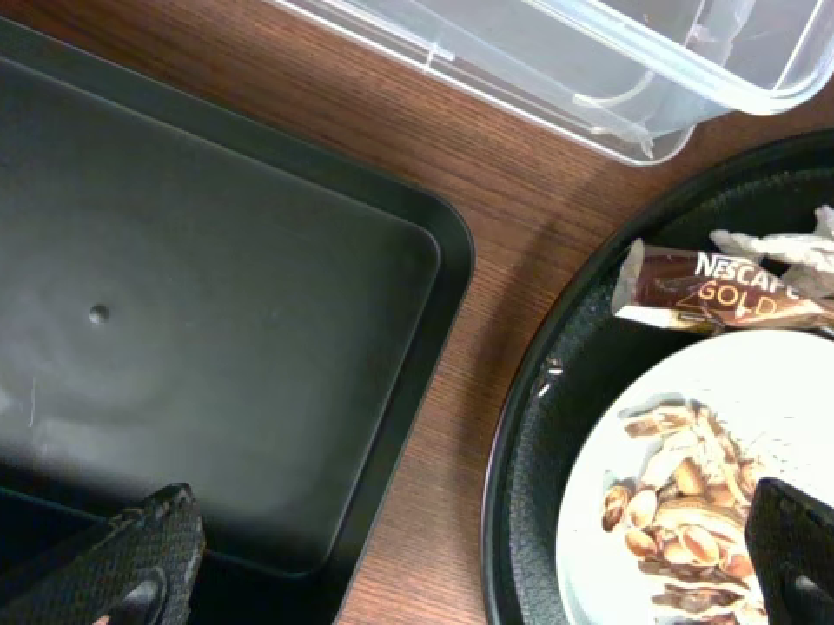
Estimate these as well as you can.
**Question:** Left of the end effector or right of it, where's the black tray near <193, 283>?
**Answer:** Hmm, left.

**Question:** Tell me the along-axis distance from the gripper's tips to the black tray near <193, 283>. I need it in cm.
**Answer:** 14.7 cm ahead.

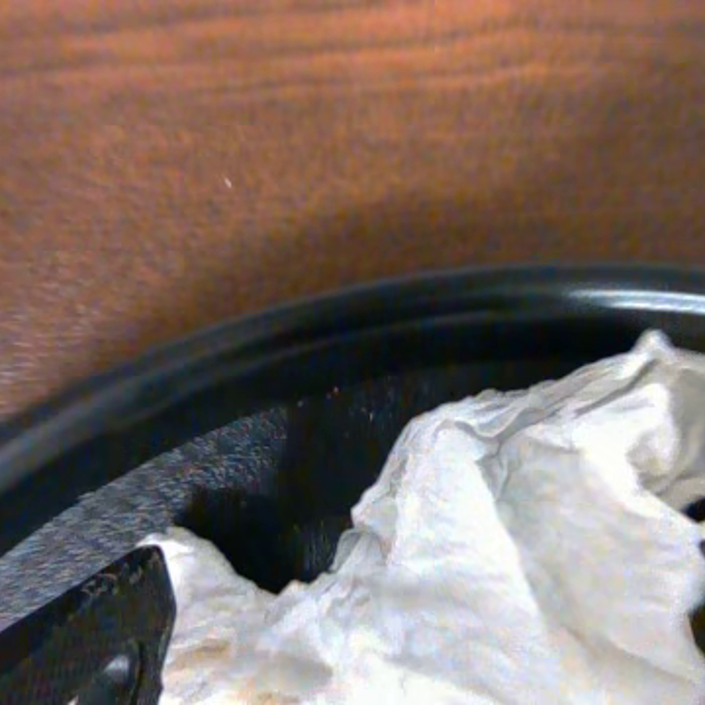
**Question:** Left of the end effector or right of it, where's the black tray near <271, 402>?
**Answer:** Hmm, left.

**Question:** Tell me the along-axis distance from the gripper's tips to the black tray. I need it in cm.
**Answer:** 3.4 cm ahead.

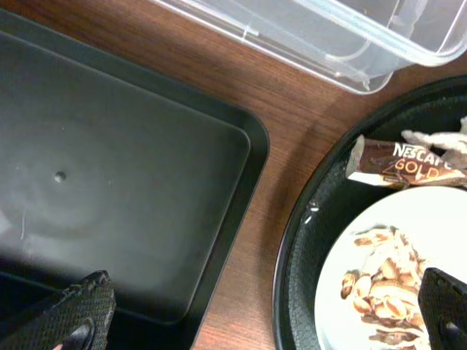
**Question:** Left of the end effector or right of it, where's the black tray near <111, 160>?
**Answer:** Hmm, left.

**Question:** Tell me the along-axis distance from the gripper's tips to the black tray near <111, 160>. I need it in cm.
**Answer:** 14.8 cm ahead.

